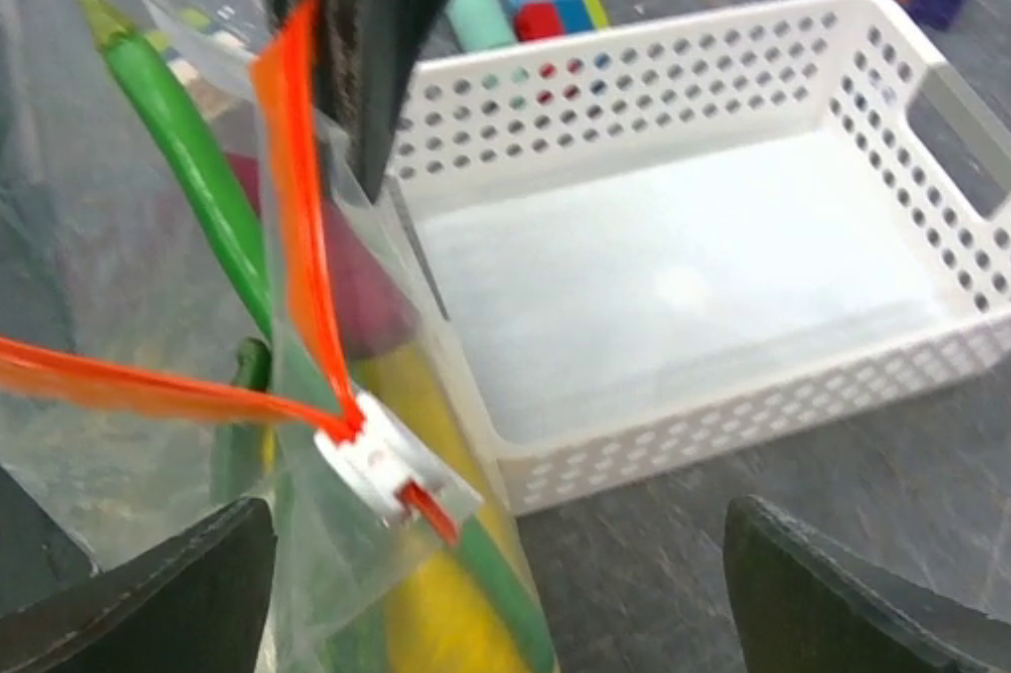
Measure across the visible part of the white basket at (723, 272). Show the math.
Real span: about 21.4 cm
Edges: (684, 18), (808, 426)
Span in the image = sqrt((808 - 684)^2 + (426 - 18)^2) = 426 px
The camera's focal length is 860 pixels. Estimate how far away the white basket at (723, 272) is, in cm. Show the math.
Depth = focal length * real span / span in the image = 860 * 21.4 / 426 = 43.2 cm
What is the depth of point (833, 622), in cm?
10.2
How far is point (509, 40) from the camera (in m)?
0.495
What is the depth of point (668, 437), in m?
0.349
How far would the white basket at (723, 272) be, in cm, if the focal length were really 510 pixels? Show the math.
Depth = focal length * real span / span in the image = 510 * 21.4 / 426 = 25.6 cm
